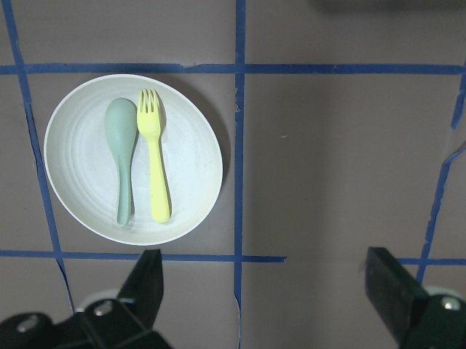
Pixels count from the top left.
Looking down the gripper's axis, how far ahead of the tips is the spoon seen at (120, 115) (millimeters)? around 221 mm
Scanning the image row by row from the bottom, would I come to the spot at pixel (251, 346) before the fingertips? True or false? true
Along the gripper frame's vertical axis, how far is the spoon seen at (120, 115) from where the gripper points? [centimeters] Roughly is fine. 6 cm up
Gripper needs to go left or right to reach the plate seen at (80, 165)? left
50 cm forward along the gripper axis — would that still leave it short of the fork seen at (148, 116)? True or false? false
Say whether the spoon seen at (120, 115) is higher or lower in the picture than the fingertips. higher
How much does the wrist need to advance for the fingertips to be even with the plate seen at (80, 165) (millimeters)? around 239 mm
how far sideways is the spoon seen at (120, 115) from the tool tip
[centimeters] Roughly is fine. 14 cm to the left
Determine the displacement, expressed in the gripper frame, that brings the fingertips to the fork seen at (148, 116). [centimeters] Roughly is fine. 11 cm to the left, 6 cm up, 22 cm forward
